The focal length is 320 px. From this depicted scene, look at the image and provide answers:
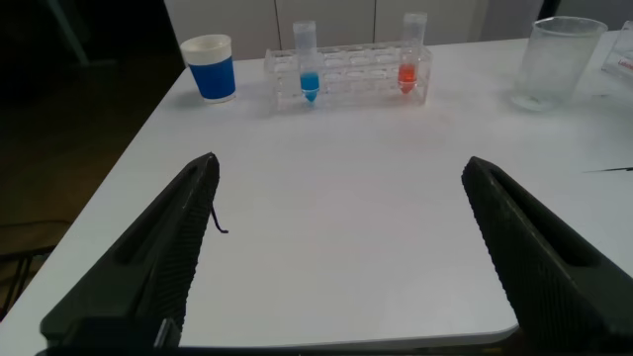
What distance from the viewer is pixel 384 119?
0.454 metres

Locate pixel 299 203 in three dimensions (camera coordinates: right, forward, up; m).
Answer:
(-0.012, 0.341, -0.028)

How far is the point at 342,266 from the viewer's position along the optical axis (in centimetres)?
27.9

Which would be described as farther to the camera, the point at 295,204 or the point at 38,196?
the point at 38,196

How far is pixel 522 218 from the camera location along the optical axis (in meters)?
0.084

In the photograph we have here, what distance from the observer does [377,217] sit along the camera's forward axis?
31.8cm

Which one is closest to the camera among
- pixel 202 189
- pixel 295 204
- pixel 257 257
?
pixel 202 189

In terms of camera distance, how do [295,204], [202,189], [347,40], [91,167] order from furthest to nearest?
1. [91,167]
2. [347,40]
3. [295,204]
4. [202,189]

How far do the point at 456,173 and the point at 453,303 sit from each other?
16.0cm

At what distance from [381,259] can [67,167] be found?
6.815ft

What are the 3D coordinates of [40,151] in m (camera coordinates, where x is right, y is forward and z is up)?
(-1.655, 1.934, 0.155)

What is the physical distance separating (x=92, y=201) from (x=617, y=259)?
521mm

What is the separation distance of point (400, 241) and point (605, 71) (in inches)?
20.22

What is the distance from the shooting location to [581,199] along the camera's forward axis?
12.49 inches

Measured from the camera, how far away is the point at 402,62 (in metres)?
0.455

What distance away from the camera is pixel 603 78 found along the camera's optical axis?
502 mm

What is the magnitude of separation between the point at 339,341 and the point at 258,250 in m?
0.109

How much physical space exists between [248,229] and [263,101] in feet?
0.893

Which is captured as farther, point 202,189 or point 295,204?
point 295,204

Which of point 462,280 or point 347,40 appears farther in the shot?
point 347,40

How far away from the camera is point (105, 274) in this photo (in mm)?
67

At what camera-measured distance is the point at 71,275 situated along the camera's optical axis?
0.291 meters

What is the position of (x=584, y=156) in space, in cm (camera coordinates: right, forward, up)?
(31.6, 36.5, 2.3)
